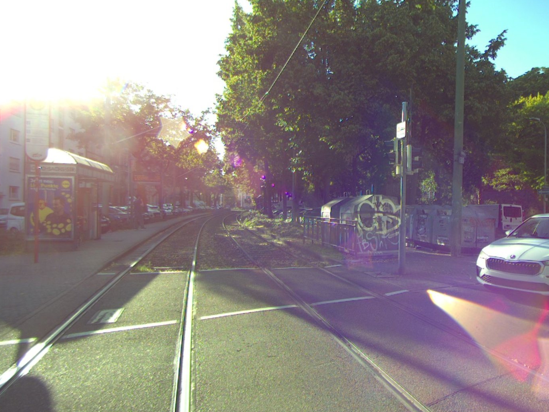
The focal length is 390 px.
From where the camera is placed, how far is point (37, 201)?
12257 millimetres

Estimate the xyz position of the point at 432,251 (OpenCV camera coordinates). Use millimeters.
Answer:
(4644, 1282, 11183)

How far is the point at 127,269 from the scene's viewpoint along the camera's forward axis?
865 cm

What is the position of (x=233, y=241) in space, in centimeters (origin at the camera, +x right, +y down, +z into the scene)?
(-158, 136, 1575)

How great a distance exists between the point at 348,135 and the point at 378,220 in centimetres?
596

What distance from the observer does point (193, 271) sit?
832 cm

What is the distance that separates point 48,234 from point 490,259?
11.8 meters

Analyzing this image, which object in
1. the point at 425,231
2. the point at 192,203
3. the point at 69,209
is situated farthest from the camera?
the point at 192,203

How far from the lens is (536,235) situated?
640cm

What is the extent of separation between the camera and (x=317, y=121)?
1637 centimetres

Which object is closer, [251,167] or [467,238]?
[467,238]

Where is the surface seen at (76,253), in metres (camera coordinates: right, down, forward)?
(-5.09, 1.17, 10.76)

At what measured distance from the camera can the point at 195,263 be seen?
32.3 ft

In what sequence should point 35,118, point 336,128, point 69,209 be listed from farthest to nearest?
1. point 336,128
2. point 69,209
3. point 35,118

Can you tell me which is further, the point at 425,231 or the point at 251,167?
the point at 251,167

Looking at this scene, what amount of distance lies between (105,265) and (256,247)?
6.32 meters

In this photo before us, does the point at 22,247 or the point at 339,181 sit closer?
the point at 22,247

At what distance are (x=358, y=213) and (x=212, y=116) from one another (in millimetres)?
20141

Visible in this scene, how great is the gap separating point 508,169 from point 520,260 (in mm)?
47409

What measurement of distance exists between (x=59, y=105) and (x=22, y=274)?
5287 centimetres

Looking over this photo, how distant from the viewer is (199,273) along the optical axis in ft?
27.1

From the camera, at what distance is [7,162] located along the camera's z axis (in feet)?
138

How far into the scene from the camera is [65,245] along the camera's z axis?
12.4 metres
